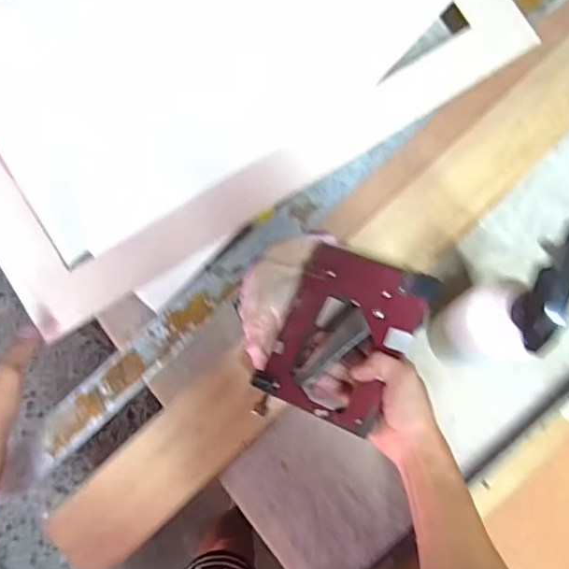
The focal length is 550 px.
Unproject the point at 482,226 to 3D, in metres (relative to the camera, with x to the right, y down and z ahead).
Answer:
(0.220, -0.062, 0.594)

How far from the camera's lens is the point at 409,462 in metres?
0.461

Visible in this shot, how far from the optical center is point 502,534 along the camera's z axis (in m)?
0.509

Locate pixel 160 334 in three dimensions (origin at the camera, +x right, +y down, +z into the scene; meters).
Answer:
(-0.121, 0.051, 0.557)

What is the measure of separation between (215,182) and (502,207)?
313 mm

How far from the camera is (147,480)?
551mm

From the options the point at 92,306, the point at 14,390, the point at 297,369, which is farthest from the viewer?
the point at 92,306

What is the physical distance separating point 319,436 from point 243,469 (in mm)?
84

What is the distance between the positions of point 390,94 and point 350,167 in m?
0.088

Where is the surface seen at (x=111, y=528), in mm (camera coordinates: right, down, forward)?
(-170, 244, 548)

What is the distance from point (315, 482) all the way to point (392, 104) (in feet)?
1.326

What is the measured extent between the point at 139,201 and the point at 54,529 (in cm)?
34.3

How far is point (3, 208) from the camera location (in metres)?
0.586

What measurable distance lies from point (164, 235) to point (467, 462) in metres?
0.389

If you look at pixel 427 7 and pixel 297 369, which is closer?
pixel 297 369

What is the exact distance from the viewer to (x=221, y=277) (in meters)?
0.571

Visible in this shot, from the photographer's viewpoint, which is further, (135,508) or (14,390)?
(135,508)

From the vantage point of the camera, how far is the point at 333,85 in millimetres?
601

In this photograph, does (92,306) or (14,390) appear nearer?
(14,390)

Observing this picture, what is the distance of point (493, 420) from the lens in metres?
0.542

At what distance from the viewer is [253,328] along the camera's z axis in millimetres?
569

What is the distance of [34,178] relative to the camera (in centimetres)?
59.1

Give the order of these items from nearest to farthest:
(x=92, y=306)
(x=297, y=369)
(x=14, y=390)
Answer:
1. (x=14, y=390)
2. (x=297, y=369)
3. (x=92, y=306)
